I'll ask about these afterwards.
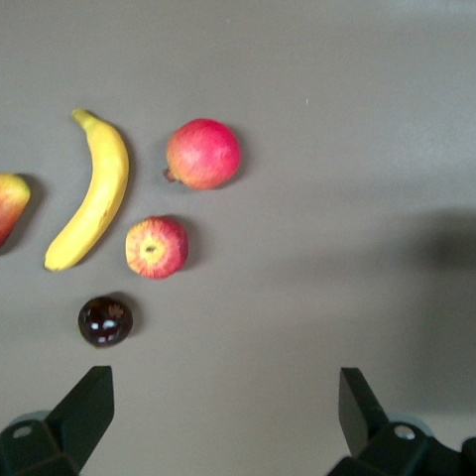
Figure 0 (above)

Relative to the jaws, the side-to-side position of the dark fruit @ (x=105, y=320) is 153 millimetres to the left.
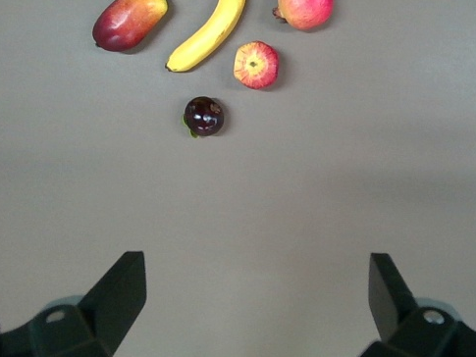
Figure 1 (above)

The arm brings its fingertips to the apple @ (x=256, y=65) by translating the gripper 25 millimetres to the left, 119 millimetres up and 385 millimetres forward.
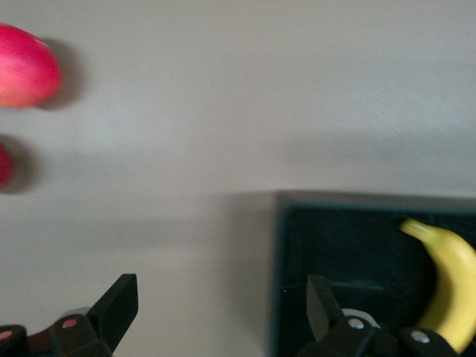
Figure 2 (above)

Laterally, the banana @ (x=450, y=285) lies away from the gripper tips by 241 millimetres to the right.
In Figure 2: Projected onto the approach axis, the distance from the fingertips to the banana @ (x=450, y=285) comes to 145 millimetres.
